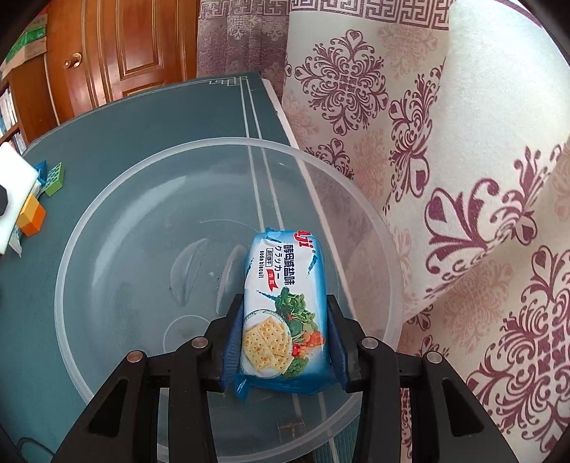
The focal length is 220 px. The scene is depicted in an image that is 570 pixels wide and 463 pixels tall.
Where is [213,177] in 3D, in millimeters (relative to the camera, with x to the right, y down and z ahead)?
(-62, -47, 182)

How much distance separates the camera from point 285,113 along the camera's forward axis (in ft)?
1.004

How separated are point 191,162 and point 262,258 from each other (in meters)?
0.111

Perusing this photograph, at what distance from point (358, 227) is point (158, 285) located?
0.470 feet

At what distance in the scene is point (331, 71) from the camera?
221mm

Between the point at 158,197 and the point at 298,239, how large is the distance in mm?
125

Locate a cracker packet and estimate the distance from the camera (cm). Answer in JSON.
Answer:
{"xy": [283, 304], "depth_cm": 10.4}

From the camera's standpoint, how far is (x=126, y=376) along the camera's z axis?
50mm

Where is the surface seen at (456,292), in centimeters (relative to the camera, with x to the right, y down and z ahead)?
(15.9, 5.4, 15.7)

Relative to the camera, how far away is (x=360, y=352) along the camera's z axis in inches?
2.83

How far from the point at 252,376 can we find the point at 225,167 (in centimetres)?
15.7

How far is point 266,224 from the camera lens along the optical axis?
6.69 inches

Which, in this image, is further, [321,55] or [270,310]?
[321,55]

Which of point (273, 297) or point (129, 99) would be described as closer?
point (273, 297)

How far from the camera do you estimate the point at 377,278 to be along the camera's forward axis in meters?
0.124

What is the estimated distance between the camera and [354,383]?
6.1 cm

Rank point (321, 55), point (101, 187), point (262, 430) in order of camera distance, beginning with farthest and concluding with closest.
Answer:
1. point (321, 55)
2. point (101, 187)
3. point (262, 430)

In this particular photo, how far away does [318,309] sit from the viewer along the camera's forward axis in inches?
4.03
